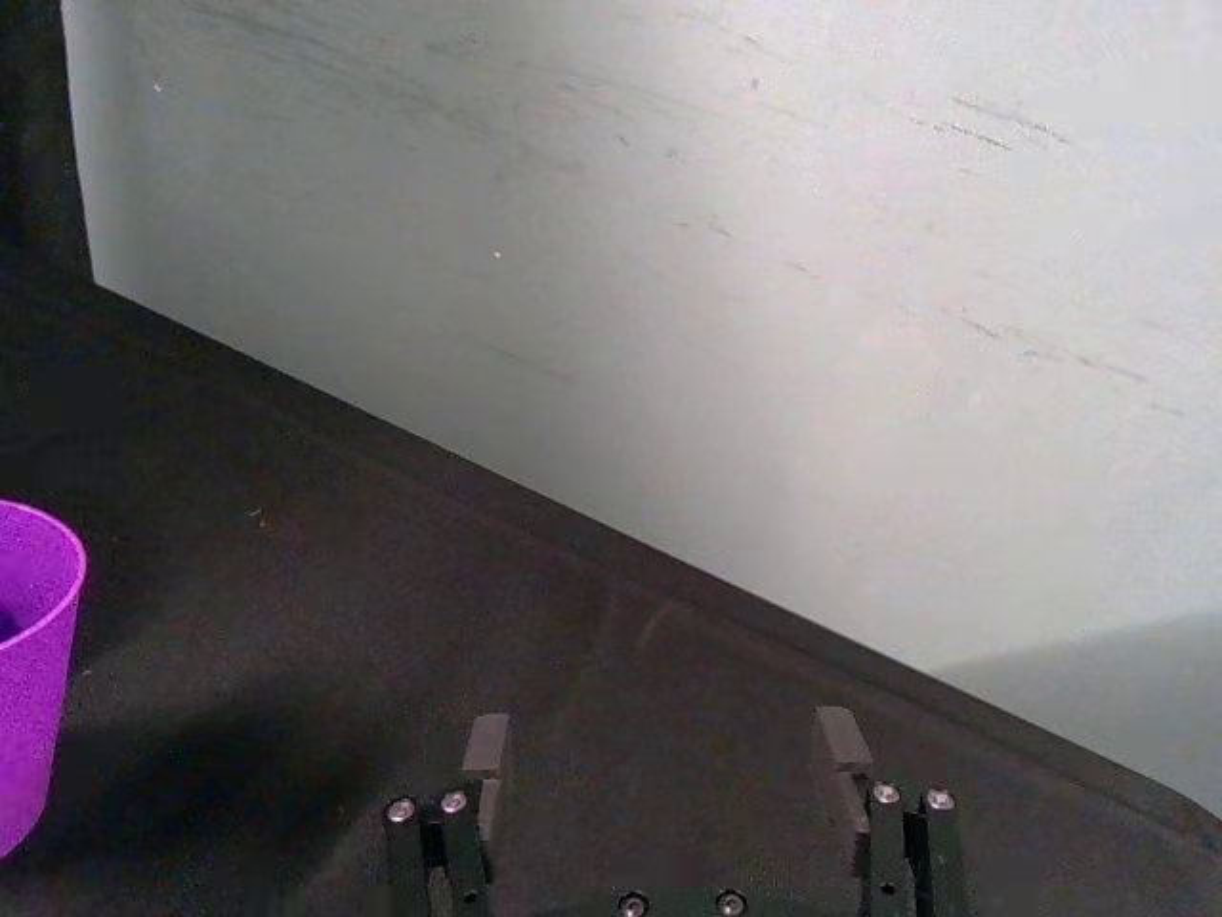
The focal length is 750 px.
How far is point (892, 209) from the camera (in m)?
0.598
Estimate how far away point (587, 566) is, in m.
0.390
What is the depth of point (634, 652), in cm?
34.7
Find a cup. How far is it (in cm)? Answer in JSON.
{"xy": [41, 549], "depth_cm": 19.1}
